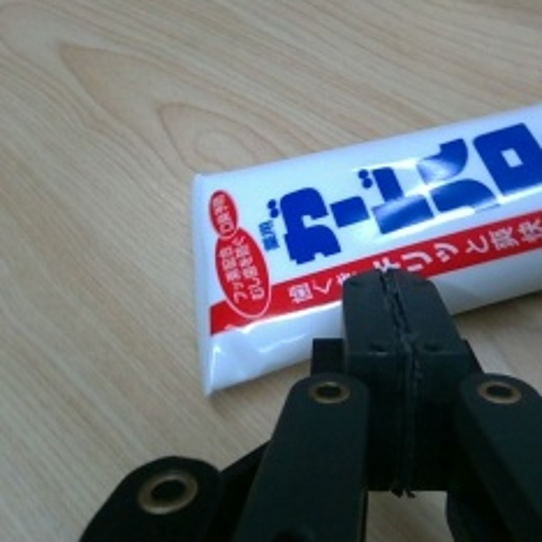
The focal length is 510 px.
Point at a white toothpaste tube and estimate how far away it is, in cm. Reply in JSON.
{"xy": [517, 202], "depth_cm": 10.9}
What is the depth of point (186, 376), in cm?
12.6
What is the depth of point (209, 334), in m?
0.12
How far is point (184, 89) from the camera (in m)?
0.17
